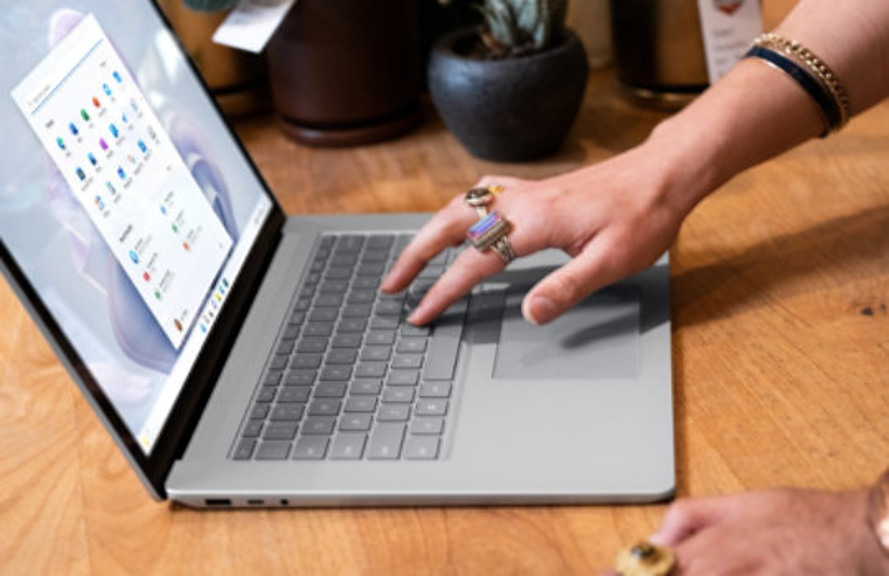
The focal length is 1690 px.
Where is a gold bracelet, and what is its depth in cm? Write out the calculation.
Position in the image: (813, 68)
Opposite edges: (764, 33), (851, 114)
Span in the image = √((851 − 764)² + (114 − 33)²) = 119 px
Physical span ≈ 6.9 cm
Depth = focal length × physical span / span in the image = 1690 × 6.9 / 119 = 98.0 cm
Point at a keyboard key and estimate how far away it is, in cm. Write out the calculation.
Position in the image: (446, 344)
Opposite edges: (434, 378), (460, 301)
Span in the image = √((460 − 434)² + (378 − 301)²) = 81 px
Physical span ≈ 4.4 cm
Depth = focal length × physical span / span in the image = 1690 × 4.4 / 81 = 91.8 cm
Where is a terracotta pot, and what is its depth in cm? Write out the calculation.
Position in the image: (508, 96)
Opposite edges: (429, 91), (581, 101)
Span in the image = √((581 − 429)² + (101 − 91)²) = 152 px
Physical span ≈ 10.1 cm
Depth = focal length × physical span / span in the image = 1690 × 10.1 / 152 = 112.3 cm
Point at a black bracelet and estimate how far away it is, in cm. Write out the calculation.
Position in the image: (804, 83)
Opposite edges: (752, 47), (841, 122)
Span in the image = √((841 − 752)² + (122 − 47)²) = 116 px
Physical span ≈ 6.8 cm
Depth = focal length × physical span / span in the image = 1690 × 6.8 / 116 = 99.1 cm
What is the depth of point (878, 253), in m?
0.965
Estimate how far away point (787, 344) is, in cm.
89.5
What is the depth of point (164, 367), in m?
0.868
